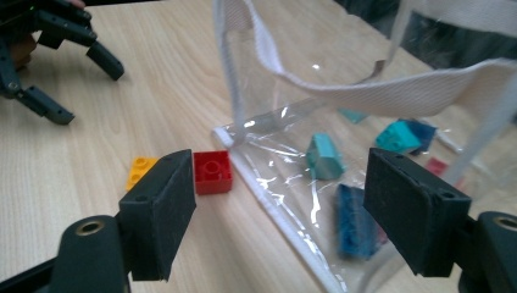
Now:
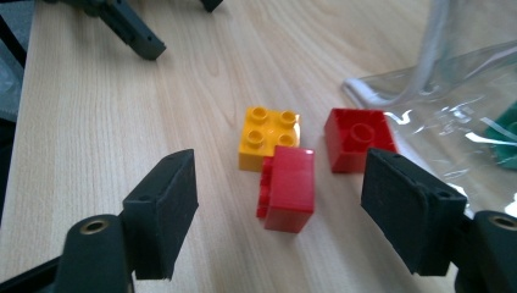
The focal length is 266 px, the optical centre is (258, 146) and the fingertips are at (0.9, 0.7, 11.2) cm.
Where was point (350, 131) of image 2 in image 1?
[203, 167]
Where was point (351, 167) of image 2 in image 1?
[208, 191]
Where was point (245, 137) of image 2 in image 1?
[129, 179]
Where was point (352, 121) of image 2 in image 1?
[206, 160]
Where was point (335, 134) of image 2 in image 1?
[194, 170]
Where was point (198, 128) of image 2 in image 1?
[101, 175]
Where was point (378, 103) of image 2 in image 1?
[229, 144]
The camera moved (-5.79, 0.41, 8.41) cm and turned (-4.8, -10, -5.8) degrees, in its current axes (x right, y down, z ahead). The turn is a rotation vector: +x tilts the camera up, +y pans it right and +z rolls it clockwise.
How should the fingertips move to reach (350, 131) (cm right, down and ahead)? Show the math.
In image 1: (203, 167)
Lens distortion: small
Corrected for the turn = (203, 167) rotated by (4.8, 10, 5.8) degrees = (250, 141)
Disparity in x = 250 − 350 = -100 px
Pixels from centre = 250 − 258 = -8 px
Depth = (focal length × move right − pixels from centre × move ahead) ÷ disparity = (266 × (-5.79) − (-8) × 8.41) ÷ (-100) = (-1540.14 − (-67.28)) ÷ (-100) = -1472.86 ÷ (-100) = 14.7 cm
Right of the camera = (x − centre x) × depth ÷ focal length = (350 − 258) × 14.7 ÷ 266 = 5.1 cm
Down from the camera = (y − centre y) × depth ÷ focal length = (131 − 146) × 14.7 ÷ 266 = -0.8 cm
Offset = (right, down, depth) − fingertips = (5.1, -0.8, 14.7) − (0.9, 0.7, 11.2) = (4.2, -1.5, 3.5) cm
Is that point where the fingertips would close? no
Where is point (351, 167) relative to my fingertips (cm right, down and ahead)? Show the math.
In image 1: (208, 191)
Lens distortion: small
Corrected for the turn = (208, 191) rotated by (4.8, 10, 5.8) degrees = (252, 165)
Disparity in x = 252 − 351 = -99 px
Pixels from centre = 252 − 258 = -6 px
Depth = (focal length × move right − pixels from centre × move ahead) ÷ disparity = (266 × (-5.79) − (-6) × 8.41) ÷ (-99) = (-1540.14 − (-50.46)) ÷ (-99) = -1489.68 ÷ (-99) = 15.0 cm
Right of the camera = (x − centre x) × depth ÷ focal length = (351 − 258) × 15.0 ÷ 266 = 5.2 cm
Down from the camera = (y − centre y) × depth ÷ focal length = (167 − 146) × 15.0 ÷ 266 = 1.2 cm
Offset = (right, down, depth) − fingertips = (5.2, 1.2, 15.0) − (0.9, 0.7, 11.2) = (4.3, 0.5, 3.8) cm
Is that point where the fingertips would close? no
